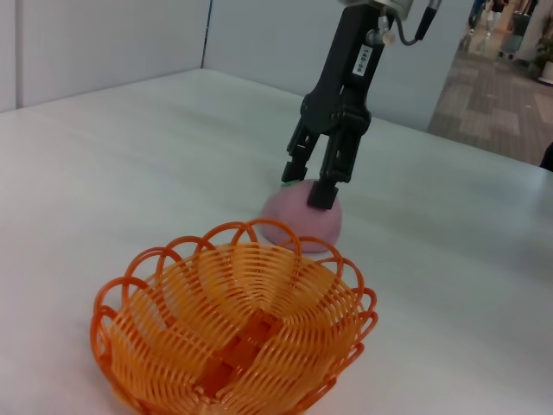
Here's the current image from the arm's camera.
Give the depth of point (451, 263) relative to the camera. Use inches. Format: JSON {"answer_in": 16.4}
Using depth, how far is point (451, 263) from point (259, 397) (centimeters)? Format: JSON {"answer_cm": 23.0}
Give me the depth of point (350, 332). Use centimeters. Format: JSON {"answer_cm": 27.0}
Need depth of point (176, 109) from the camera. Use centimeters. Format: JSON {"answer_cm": 62.6}
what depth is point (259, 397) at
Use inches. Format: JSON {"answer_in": 9.6}
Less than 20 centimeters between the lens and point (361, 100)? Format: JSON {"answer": false}
